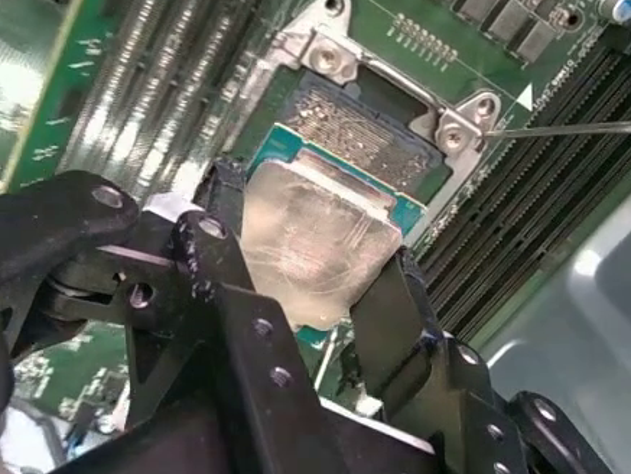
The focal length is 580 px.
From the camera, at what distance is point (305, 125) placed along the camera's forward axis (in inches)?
6.92

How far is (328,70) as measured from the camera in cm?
16.6

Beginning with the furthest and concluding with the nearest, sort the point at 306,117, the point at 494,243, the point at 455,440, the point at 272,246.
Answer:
the point at 494,243
the point at 306,117
the point at 272,246
the point at 455,440

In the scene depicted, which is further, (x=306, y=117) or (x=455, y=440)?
(x=306, y=117)

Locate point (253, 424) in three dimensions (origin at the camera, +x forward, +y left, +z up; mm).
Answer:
(68, 7, -23)

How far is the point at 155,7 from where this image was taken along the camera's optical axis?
0.157 m

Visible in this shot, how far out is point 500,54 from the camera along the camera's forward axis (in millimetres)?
175

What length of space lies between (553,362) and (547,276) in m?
0.032

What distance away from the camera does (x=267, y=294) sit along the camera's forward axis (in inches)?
5.99

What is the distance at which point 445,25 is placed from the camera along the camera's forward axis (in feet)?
0.556

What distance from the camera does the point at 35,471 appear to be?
0.257 metres

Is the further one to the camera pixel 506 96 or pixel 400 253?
pixel 506 96

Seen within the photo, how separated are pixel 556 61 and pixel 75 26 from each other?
0.135 meters

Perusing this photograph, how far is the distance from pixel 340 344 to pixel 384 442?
0.133 meters

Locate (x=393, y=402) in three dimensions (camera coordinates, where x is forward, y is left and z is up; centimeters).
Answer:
(12.4, -1.7, -3.6)

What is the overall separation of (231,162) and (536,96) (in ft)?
0.327

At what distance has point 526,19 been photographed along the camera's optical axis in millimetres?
169

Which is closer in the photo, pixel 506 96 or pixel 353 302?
pixel 353 302

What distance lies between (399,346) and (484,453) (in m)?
0.046

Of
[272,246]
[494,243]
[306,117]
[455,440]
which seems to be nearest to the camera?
[455,440]

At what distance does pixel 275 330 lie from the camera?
0.087m

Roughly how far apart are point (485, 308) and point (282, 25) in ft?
0.407

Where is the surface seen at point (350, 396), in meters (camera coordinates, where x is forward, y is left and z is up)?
(0.215, -0.013, -0.060)
